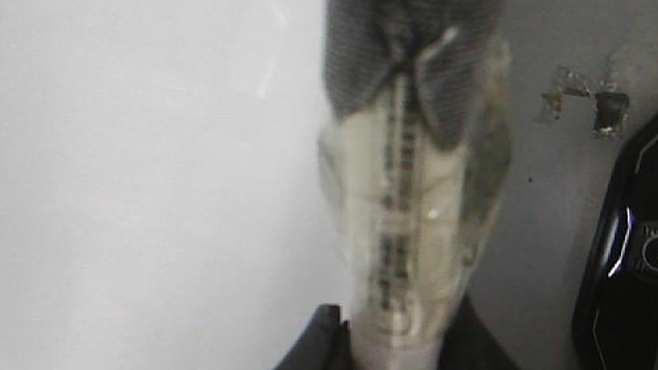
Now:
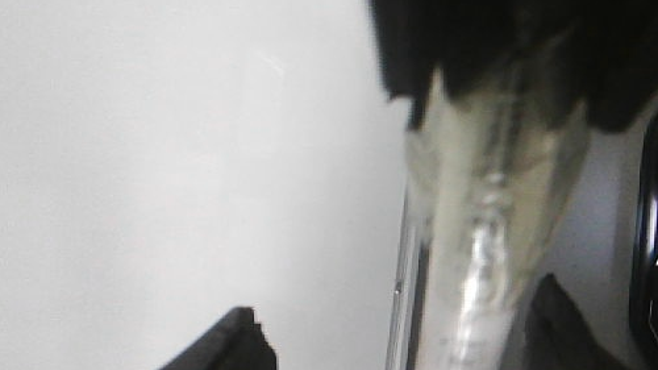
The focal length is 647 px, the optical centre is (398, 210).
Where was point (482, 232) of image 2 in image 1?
moved
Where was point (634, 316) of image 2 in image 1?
[578, 323]
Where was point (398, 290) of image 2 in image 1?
hidden
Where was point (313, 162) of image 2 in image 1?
hidden
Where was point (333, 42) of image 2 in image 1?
out of view
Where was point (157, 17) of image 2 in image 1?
out of view
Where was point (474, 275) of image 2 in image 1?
moved
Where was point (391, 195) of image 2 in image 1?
hidden
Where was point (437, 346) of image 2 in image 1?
moved
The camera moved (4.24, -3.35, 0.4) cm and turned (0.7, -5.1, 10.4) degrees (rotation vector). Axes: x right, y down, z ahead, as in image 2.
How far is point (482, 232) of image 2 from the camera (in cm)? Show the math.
Match in image 1: it moved, so can't triangulate
Estimated depth ≈ 8.2 cm
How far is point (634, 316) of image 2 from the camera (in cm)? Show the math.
Match in image 1: (578, 323)
Lens distortion: small
Corrected for the turn = (578, 323) rotated by (-0.7, 5.1, -10.4) degrees = (661, 294)
Disparity in x = 661 - 634 = 27 px
Pixels from centre = 661 - 398 = 263 px
Depth = (focal length · move right - pixels from centre · move ahead) / disparity = (647 · 4.24 - 263 · 0.4) / 27 = (2743.28 - 105.2) / 27 = 2638.08 / 27 = 97.7 cm
